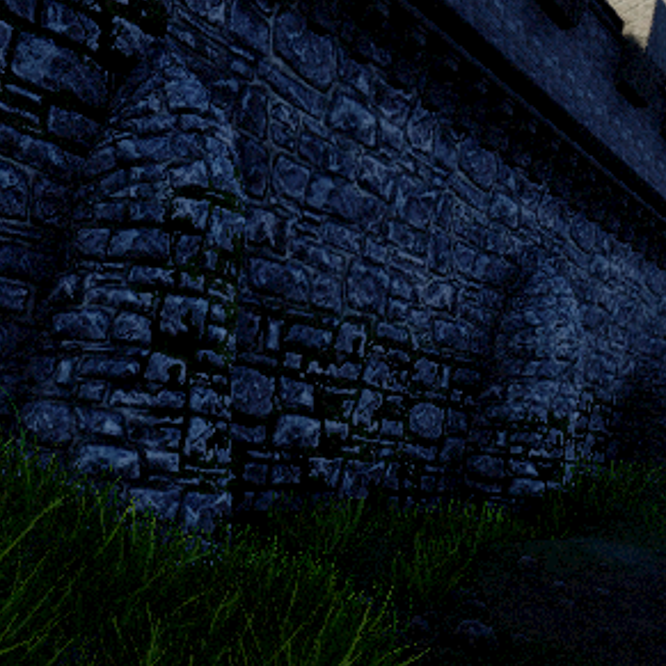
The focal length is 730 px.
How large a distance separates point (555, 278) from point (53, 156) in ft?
38.3

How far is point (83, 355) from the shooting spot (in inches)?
317

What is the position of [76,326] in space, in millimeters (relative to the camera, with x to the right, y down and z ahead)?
(-2954, -76, 8161)

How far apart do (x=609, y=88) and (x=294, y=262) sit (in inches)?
392

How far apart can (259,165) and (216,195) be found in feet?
8.08

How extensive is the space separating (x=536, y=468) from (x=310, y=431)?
5.83 metres

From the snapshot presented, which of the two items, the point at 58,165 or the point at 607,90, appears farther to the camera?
the point at 607,90

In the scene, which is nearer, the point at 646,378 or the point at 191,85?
the point at 191,85

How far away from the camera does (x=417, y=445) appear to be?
1474 centimetres

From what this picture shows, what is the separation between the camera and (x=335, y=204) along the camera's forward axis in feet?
40.5

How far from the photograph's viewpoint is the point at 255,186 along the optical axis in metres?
11.0

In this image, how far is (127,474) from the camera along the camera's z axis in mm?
7723

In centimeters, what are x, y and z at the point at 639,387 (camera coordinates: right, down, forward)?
(867, 179, 2286)

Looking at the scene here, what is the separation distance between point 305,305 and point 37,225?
4.70 metres

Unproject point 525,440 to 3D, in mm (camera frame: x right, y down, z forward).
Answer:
(3885, 2332, 15858)

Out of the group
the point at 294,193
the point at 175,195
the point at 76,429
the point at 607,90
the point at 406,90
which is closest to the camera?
the point at 76,429

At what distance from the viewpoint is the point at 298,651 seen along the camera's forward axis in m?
4.09

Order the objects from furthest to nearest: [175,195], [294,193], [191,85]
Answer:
[294,193] → [191,85] → [175,195]

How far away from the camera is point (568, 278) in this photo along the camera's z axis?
18893 mm

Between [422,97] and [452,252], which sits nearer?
[422,97]

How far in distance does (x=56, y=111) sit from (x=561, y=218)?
12.7 meters

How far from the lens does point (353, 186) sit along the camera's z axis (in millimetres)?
12643

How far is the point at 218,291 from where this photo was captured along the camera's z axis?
8.70 meters
